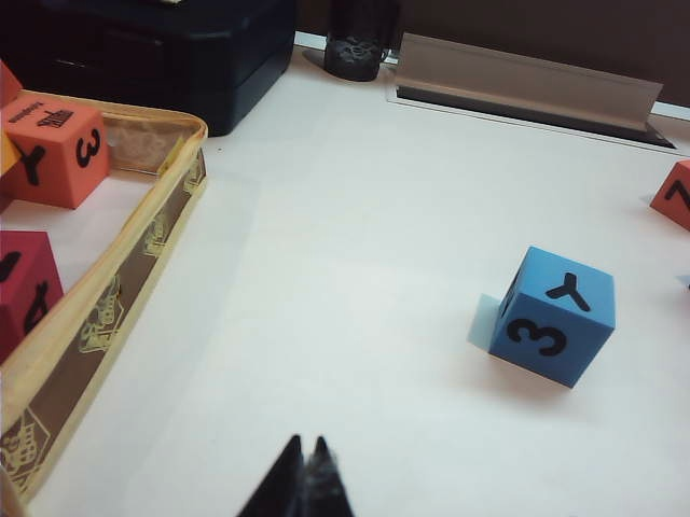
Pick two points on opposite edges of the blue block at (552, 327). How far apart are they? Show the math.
True size: about 6.9 cm
Opposite edges: (533, 371), (580, 263)
Size in pixels = sqrt((580 - 533)^2 + (371 - 263)^2) = 118 px
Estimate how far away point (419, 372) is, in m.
0.27
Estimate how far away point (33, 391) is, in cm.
17.4
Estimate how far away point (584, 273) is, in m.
0.29
